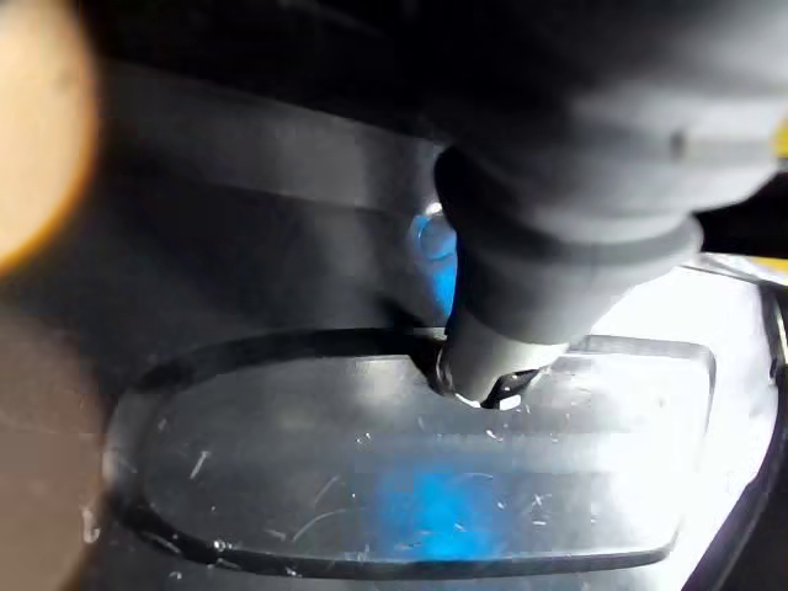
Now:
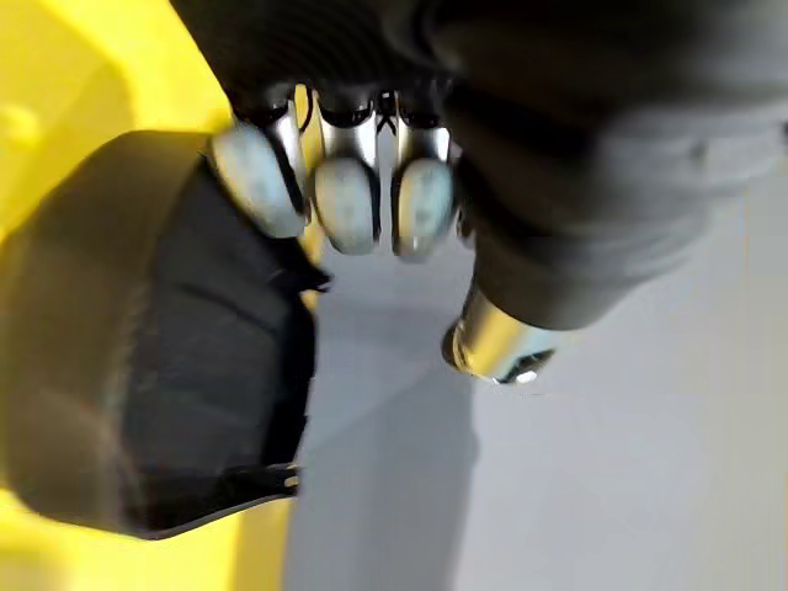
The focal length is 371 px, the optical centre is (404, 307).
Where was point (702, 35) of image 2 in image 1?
on the gripper
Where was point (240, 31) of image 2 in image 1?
moved
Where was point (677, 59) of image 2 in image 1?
on the gripper
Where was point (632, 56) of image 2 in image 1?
on the gripper
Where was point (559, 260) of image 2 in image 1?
on the gripper
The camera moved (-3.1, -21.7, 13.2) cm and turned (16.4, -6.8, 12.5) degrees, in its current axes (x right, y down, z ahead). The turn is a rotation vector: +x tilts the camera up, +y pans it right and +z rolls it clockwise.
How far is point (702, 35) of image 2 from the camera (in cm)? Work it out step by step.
Match in image 1: it moves with the camera, so can't triangulate
Depth ~ 3.5 cm
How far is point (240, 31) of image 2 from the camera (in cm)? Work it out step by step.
Match in image 1: it moved, so can't triangulate
Depth ~ 6.8 cm
